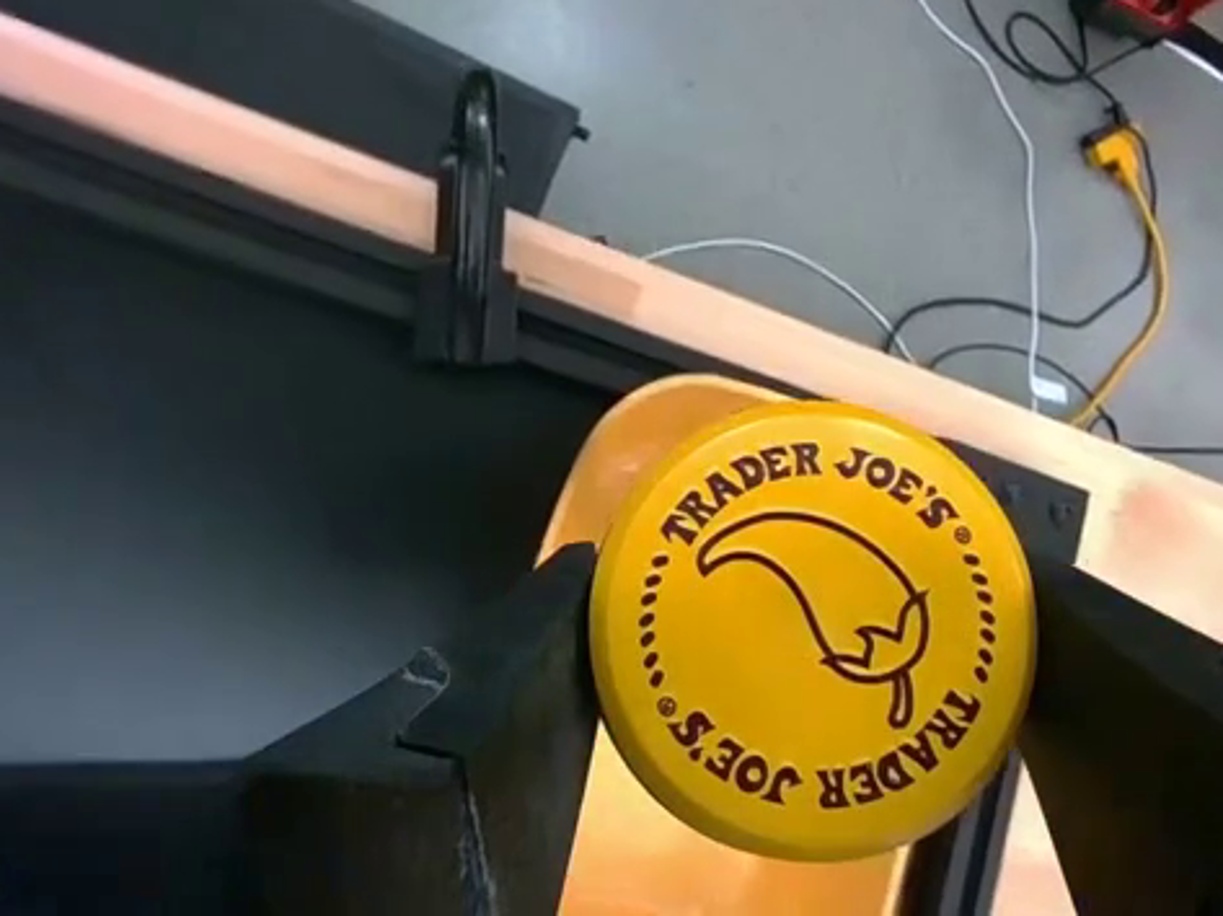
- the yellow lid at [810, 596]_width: 5 centimetres
